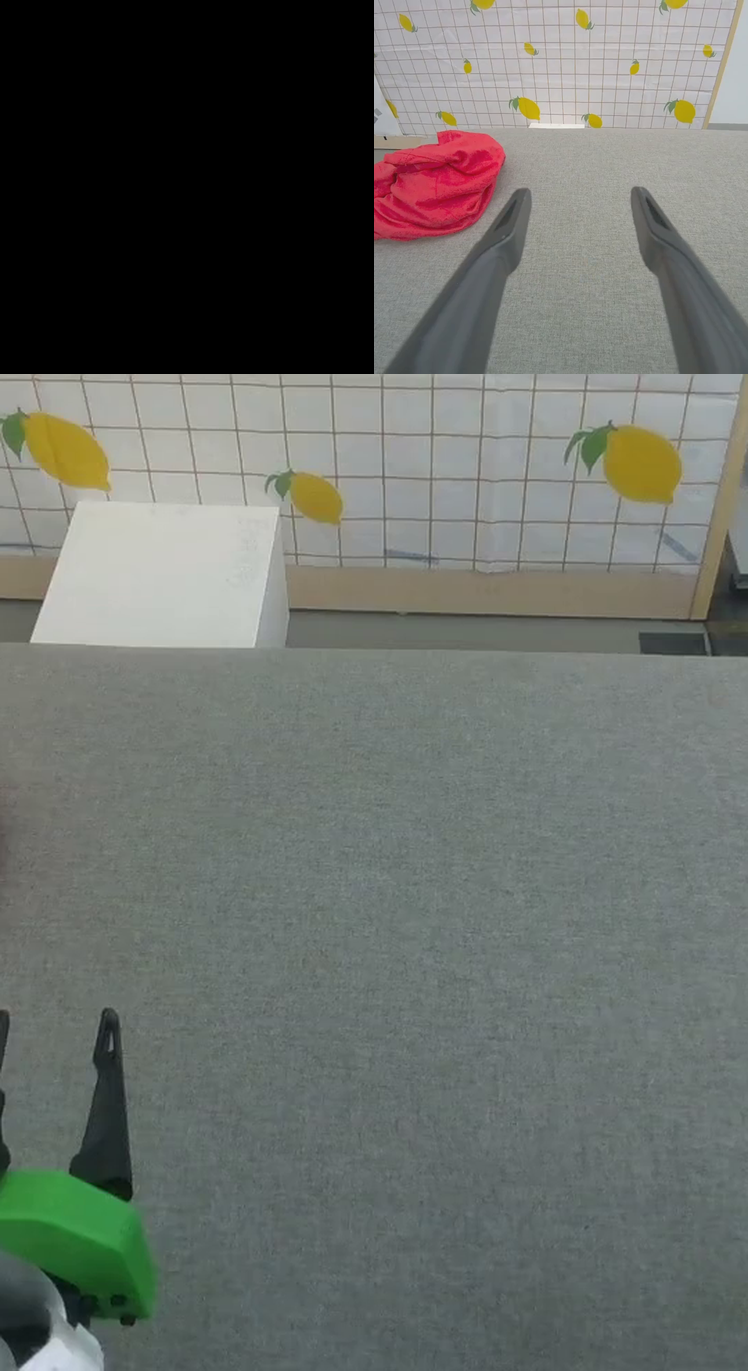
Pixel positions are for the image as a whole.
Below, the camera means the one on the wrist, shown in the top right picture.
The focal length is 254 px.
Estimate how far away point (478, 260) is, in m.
0.08
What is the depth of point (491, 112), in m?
1.02
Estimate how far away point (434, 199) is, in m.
0.27
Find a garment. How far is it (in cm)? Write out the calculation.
Pixel: (428, 185)
Endpoints: (406, 148), (442, 235)
Size in pixels = √((442 - 406)² + (235 - 148)²) = 94 px
True size ≈ 10.6 cm
Depth = focal length · true size / size in pixels = 254 · 10.6 / 94 = 28.6 cm
